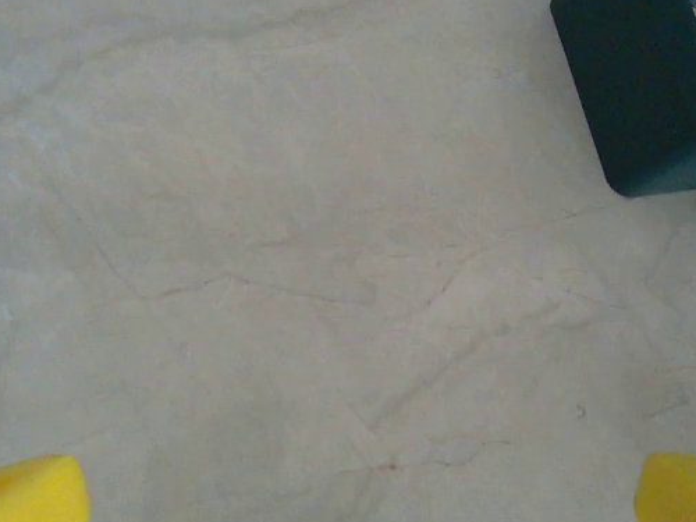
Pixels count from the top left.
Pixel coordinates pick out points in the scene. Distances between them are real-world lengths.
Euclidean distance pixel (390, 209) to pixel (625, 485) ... 15.8 centimeters
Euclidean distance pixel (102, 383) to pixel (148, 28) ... 16.1 centimeters
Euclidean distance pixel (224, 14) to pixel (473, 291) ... 17.6 centimeters
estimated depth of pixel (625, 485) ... 23.0 centimeters
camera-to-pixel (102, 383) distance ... 20.7 centimeters
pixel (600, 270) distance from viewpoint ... 25.9 centimeters
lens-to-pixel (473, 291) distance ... 24.4 centimeters
